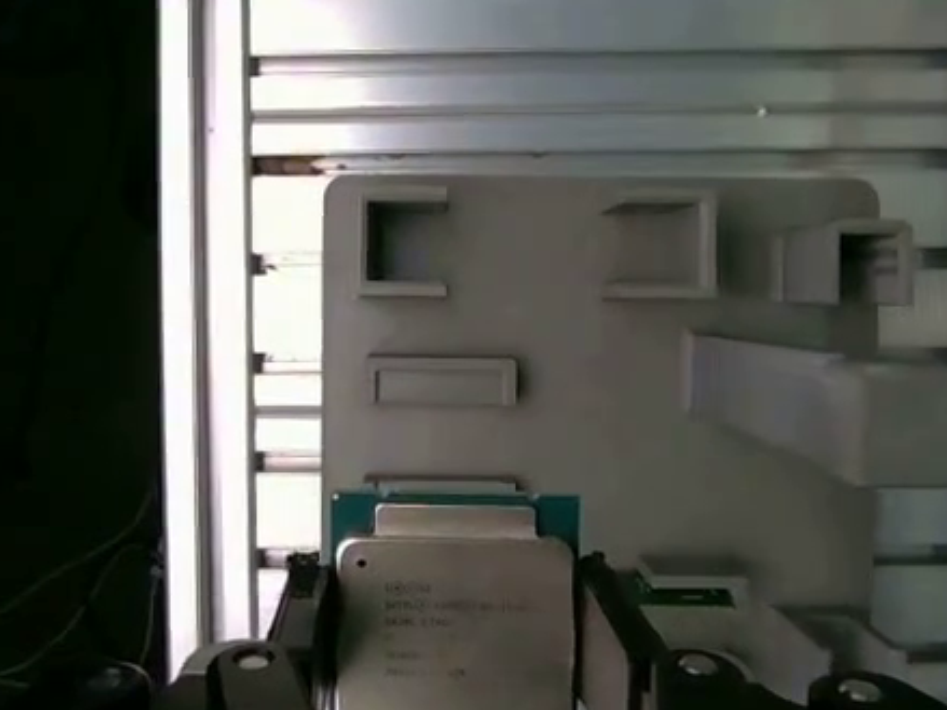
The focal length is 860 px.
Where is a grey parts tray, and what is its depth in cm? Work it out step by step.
Location: (589, 337)
Opposite edges: (639, 562), (643, 180)
Size in the image = √((643 - 639)² + (562 - 180)²) = 382 px
Actual size ≈ 15.0 cm
Depth = focal length · actual size / size in the image = 860 · 15.0 / 382 = 33.8 cm
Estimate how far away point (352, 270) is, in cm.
33.6
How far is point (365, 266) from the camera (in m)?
0.30
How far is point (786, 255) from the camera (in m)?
0.32
